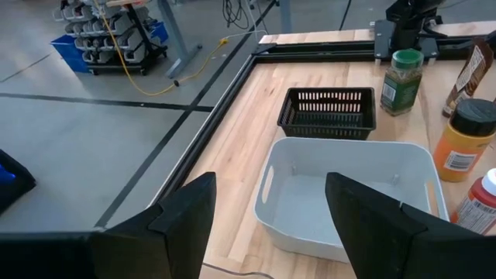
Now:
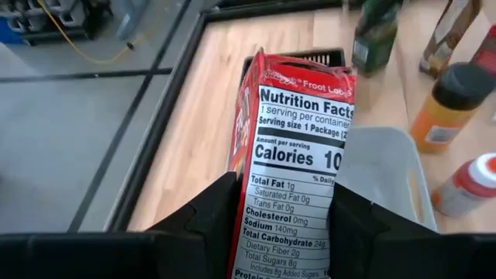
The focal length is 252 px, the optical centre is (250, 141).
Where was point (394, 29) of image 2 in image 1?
[418, 76]
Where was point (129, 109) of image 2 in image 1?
[164, 137]
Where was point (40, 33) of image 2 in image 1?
[104, 65]
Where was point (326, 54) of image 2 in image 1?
[358, 92]
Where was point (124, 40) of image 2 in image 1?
[172, 78]
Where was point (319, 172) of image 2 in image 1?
moved
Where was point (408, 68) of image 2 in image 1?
[431, 113]
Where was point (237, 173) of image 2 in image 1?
moved
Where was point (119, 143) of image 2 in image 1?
[149, 166]
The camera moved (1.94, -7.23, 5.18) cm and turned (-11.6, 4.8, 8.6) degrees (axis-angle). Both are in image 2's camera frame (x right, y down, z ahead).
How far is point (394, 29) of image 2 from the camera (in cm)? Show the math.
Match in image 1: (418, 76)
Lens distortion: small
Without the rotation = (418, 76) rotated by (11.6, -4.8, -8.6) degrees = (386, -2)
Parallax in y = -2 - 29 = -31 px
Pixels from centre = -2 - 141 = -143 px
Depth = (focal length × move down - pixels from centre × move ahead) / parallax = (252 × (-7.23) - (-143) × 5.18) / (-31) = (-1821.96 - (-740.74)) / (-31) = -1081.22 / (-31) = 34.9 cm
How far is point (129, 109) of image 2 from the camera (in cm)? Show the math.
Match in image 1: (164, 137)
Lens distortion: small
Without the rotation = (164, 137) rotated by (11.6, -4.8, -8.6) degrees = (134, 100)
Parallax in y = 100 - 109 = -9 px, too small to triangulate
Depth ≈ 179.8 cm
